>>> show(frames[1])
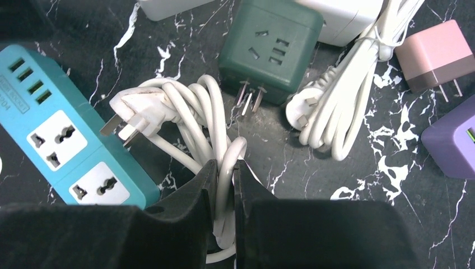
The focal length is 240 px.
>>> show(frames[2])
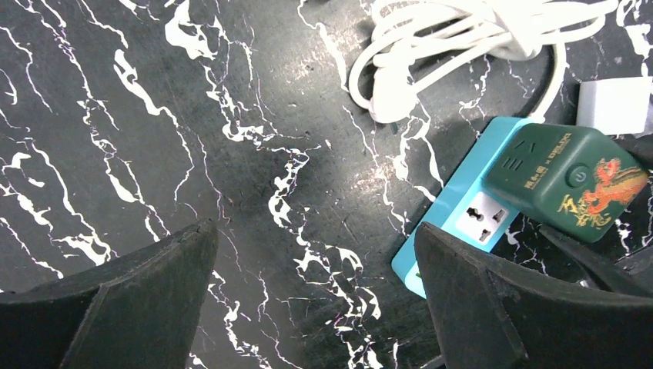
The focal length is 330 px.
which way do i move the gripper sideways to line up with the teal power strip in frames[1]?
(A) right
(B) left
B
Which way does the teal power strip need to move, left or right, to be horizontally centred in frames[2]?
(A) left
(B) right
A
